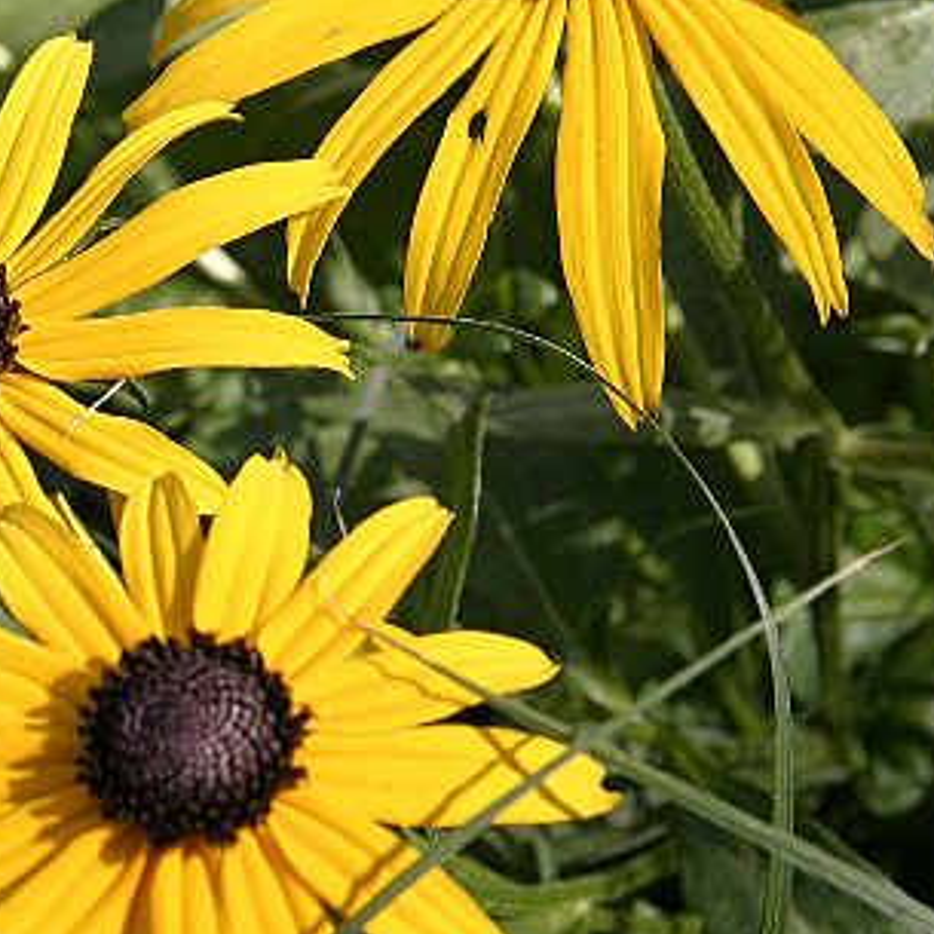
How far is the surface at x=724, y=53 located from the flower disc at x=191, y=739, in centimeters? 7.3 centimeters
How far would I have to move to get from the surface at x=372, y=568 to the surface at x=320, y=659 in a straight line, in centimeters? 0.9 centimeters
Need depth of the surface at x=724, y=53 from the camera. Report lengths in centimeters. 29.6 centimeters
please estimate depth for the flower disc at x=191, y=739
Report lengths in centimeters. 27.1 centimeters
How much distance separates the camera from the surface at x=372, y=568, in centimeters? 28.8 centimeters
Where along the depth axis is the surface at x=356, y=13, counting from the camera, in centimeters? 30.6 centimeters
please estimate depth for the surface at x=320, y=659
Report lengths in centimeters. 28.4 centimeters
